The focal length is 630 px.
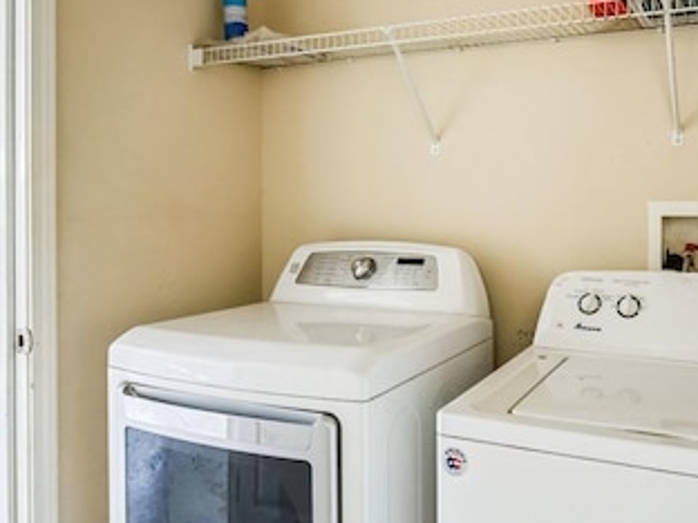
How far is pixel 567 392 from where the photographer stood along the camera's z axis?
1.21m

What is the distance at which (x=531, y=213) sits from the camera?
1808 millimetres

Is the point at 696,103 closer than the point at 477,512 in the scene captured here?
No

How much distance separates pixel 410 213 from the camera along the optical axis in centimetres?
202

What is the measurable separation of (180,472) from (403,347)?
0.58 metres

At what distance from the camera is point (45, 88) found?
1.64 m

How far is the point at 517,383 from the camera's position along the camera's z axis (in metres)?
1.29

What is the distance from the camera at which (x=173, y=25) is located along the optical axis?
6.42ft

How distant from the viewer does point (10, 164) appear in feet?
5.32

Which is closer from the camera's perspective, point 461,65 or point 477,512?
point 477,512

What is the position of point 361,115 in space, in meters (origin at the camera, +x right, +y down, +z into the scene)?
(0.05, -0.49, 2.10)

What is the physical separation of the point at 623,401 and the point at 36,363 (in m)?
1.36

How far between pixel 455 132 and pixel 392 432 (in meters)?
1.01

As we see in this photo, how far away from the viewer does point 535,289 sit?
1.81m

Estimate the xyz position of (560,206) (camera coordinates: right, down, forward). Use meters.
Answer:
(0.63, -0.16, 1.76)

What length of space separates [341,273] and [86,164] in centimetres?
75

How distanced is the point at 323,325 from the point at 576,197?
2.63 ft

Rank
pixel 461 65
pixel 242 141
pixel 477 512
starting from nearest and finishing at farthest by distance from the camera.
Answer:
1. pixel 477 512
2. pixel 461 65
3. pixel 242 141

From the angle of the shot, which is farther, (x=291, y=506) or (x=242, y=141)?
(x=242, y=141)

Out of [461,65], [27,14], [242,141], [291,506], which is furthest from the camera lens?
[242,141]

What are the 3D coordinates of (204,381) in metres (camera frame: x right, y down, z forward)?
(-0.29, 0.25, 1.40)

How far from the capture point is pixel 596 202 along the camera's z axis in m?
1.70

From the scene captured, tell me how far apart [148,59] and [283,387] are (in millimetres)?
1111
